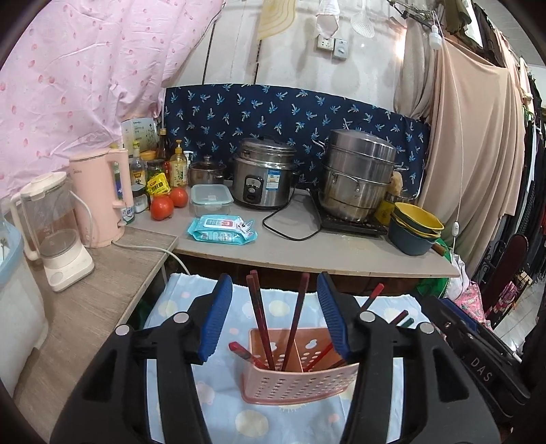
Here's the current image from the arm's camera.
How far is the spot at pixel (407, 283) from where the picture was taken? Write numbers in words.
Thirty inches

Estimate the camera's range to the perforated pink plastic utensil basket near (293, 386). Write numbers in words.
Eight inches

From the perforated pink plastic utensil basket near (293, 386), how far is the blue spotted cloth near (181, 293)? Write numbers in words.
Twelve inches

